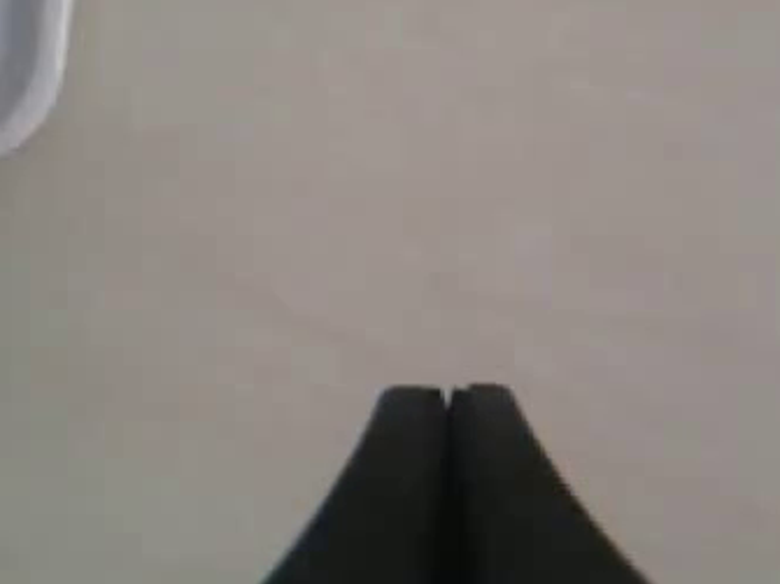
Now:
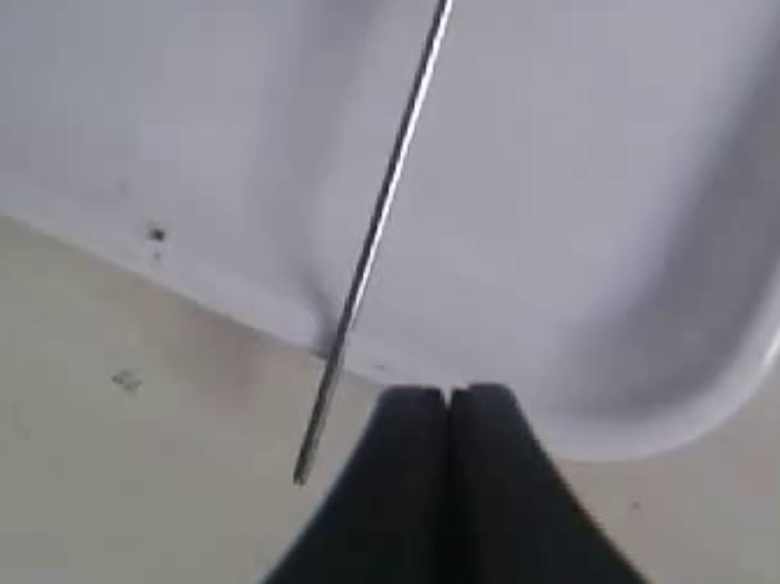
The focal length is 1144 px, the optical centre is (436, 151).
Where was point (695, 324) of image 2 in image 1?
[26, 55]
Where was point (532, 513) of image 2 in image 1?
on the gripper
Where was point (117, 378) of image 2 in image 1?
out of view
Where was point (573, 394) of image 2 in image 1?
out of view
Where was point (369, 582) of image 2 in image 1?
on the gripper
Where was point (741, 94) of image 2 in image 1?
out of view
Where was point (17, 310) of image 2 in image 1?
out of view
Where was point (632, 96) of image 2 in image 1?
out of view
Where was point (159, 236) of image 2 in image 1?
out of view
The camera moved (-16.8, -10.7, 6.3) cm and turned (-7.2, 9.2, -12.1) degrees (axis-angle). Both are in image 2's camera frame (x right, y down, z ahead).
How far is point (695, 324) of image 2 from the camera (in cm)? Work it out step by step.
Same point in image 1: (26, 55)
Lens distortion: small
Without the rotation = (26, 55) rotated by (7.2, -9.2, 12.1) degrees = (-159, -218)
Shift in x = -159 - 695 = -854 px
Pixels from centre = -159 - 436 = -595 px
Depth = (focal length * move right - pixels from centre * move ahead) / shift = (1144 * (-16.8) - (-595) * 6.3) / (-854) = (-19219.2 - (-3748.5)) / (-854) = -15470.7 / (-854) = 18.1 cm
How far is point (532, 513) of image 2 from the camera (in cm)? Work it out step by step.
Same point in image 1: it moves with the camera, so can't triangulate
Depth: about 8.9 cm
